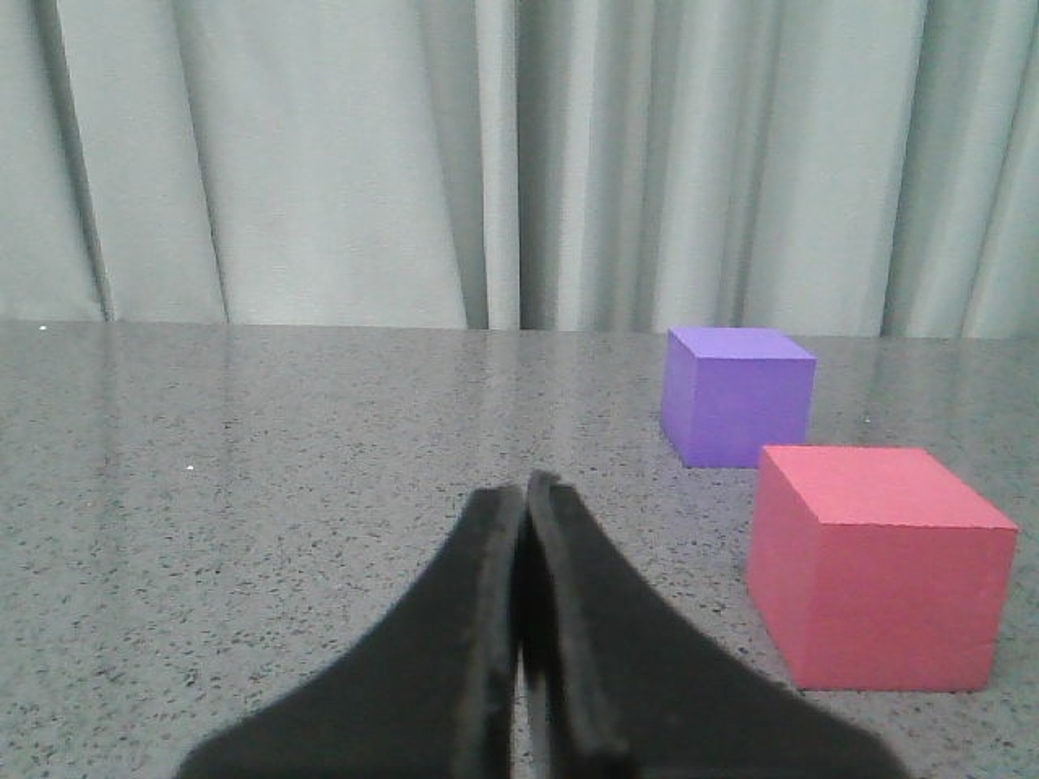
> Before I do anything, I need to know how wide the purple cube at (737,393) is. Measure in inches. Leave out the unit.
3.2
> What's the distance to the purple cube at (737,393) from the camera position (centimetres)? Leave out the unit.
40.1
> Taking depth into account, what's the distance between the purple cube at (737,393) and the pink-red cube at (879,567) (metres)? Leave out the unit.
0.166
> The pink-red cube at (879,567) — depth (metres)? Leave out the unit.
0.241
